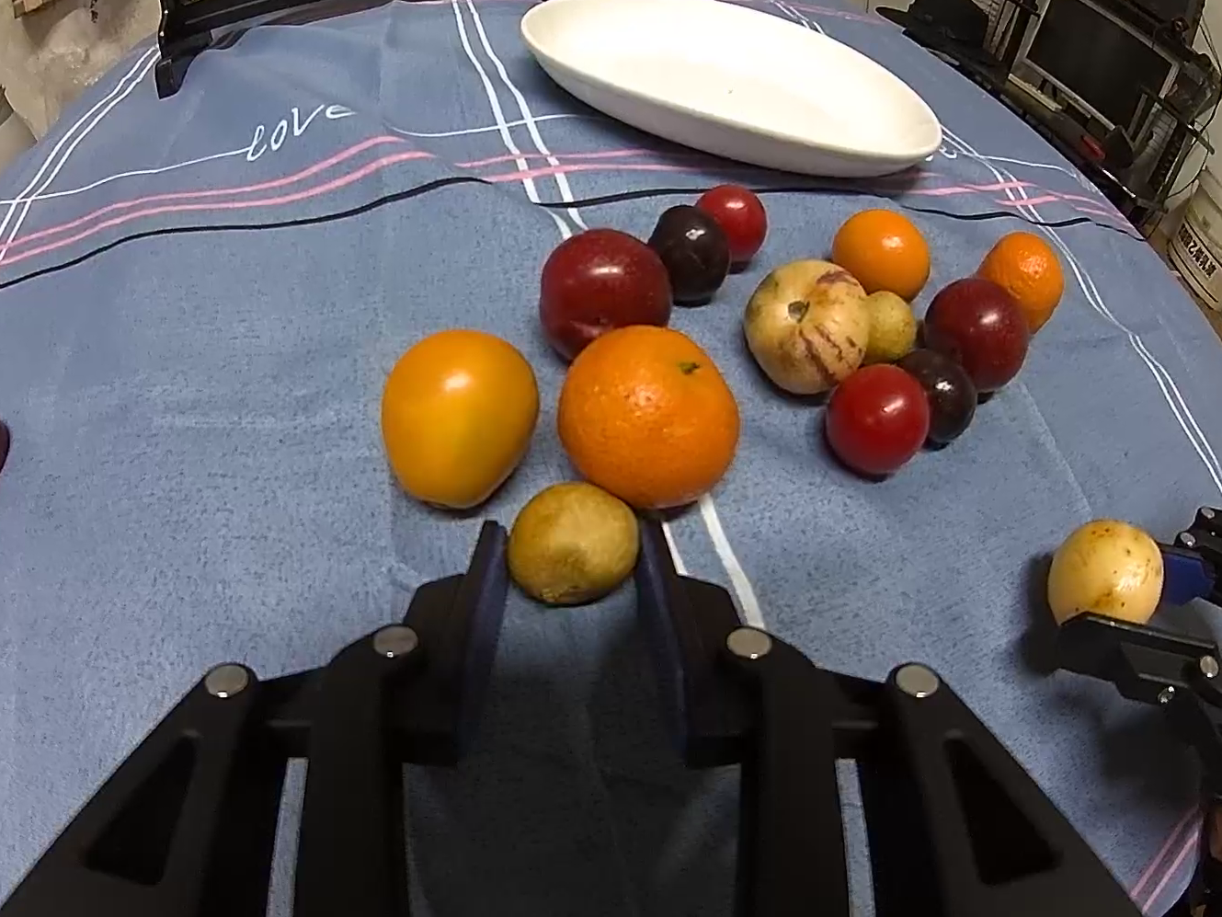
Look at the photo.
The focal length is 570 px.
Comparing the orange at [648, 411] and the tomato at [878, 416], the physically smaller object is the tomato.
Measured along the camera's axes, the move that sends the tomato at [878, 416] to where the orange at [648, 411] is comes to 65 mm left, 2 mm up and 15 mm back.
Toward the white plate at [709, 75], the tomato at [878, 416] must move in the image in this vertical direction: up.
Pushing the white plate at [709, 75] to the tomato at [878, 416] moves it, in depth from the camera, closer
